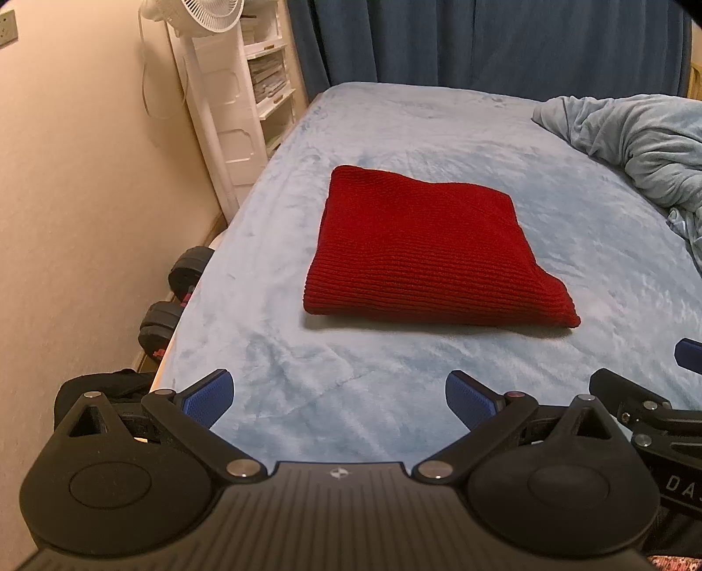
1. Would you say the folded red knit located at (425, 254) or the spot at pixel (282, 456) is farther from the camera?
The folded red knit located at (425, 254)
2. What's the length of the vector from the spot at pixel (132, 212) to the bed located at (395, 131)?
76.7 centimeters
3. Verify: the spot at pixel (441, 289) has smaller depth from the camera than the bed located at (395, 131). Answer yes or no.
Yes
